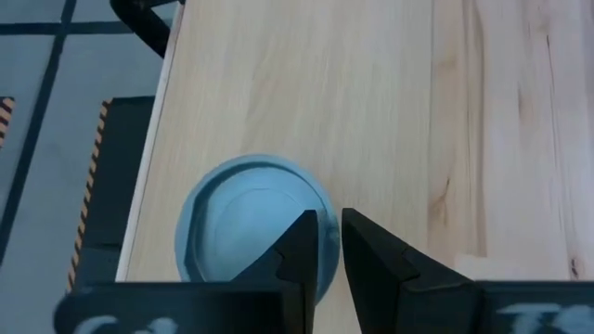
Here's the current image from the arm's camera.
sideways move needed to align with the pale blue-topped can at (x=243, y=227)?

Left 30 millimetres

